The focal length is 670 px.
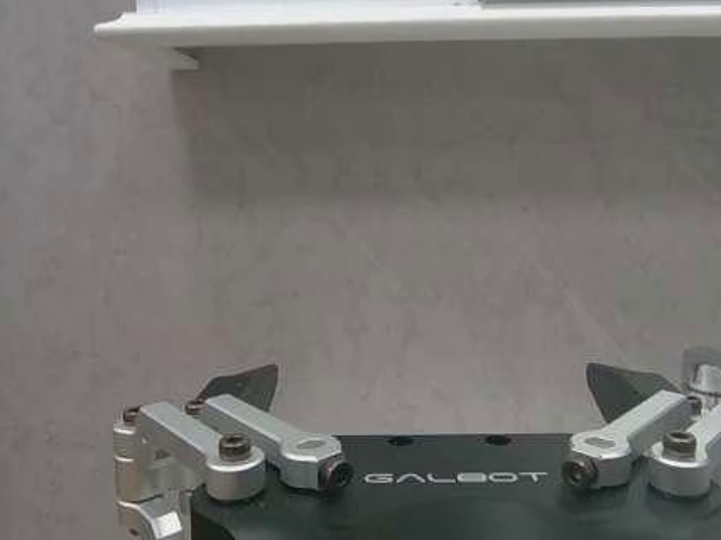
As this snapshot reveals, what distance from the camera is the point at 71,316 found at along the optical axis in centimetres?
67.9

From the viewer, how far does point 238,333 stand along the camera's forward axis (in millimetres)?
651

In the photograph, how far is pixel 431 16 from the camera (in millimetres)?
473

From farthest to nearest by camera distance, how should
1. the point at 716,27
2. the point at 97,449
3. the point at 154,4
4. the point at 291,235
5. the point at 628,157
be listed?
the point at 97,449
the point at 291,235
the point at 628,157
the point at 154,4
the point at 716,27

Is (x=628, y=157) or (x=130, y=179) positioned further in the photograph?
(x=130, y=179)

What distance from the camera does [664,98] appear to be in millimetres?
565

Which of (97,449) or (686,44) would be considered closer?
(686,44)

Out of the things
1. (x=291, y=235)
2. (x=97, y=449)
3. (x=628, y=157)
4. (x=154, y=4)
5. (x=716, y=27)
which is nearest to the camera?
(x=716, y=27)

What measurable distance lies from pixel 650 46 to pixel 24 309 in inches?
25.66

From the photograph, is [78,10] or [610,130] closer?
[610,130]

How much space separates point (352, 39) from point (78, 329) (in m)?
0.40

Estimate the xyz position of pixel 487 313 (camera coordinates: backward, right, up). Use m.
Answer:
(-0.610, 0.117, -0.039)

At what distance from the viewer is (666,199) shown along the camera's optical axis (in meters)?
0.57

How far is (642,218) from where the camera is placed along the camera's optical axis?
57.9 cm

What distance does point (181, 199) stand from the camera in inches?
25.46

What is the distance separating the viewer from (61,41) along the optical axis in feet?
2.14

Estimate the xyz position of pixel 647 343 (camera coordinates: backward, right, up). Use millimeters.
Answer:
(-590, 259, -66)

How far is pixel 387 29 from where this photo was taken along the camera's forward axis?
48.8 cm

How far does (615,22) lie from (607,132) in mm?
133

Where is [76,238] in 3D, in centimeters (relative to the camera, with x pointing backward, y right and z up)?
(-66.9, -27.9, 3.2)

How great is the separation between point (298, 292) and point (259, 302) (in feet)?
0.13

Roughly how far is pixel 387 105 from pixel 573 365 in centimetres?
29.3

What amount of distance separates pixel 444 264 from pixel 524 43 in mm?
214
